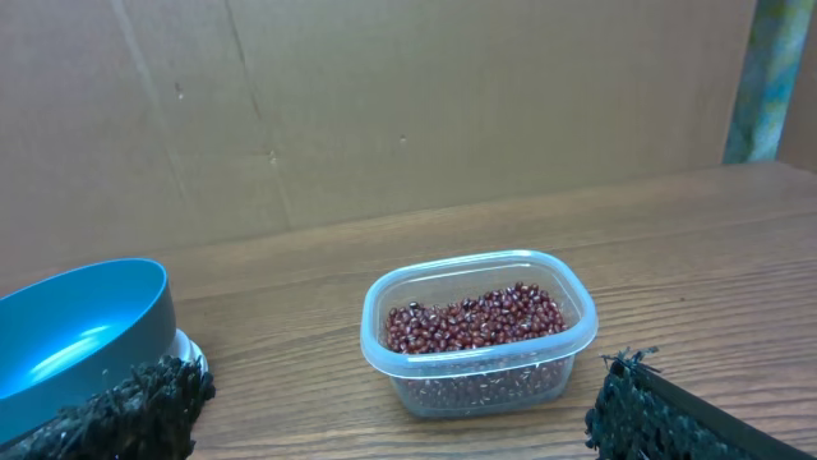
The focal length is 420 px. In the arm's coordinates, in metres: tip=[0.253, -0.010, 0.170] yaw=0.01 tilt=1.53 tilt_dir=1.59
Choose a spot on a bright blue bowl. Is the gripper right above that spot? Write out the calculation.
Bright blue bowl: at (89, 320)
Spot straight below the gripper: below the image
Gap right in the image ≈ -0.313 m
Gap up in the image ≈ 0.227 m
Image right, in the arm's axes = (cos(yaw), sin(yaw)) = (cos(0.01), sin(0.01)) = (1.000, 0.010)
Image up, in the arm's axes = (-sin(yaw), cos(yaw)) = (-0.010, 1.000)
Move = gap right × image right + gap up × image up = -0.313 × (1.000, 0.010) + 0.227 × (-0.010, 1.000) = (-0.315, 0.224) m
Goal = tip + move = (0.253, -0.010) + (-0.315, 0.224) = (-0.062, 0.214) m
Length of the move = √((-0.315)² + 0.224²) = 0.387 m
Lined up (within 0.02 m)? 0.387 ≥ 0.02, so no
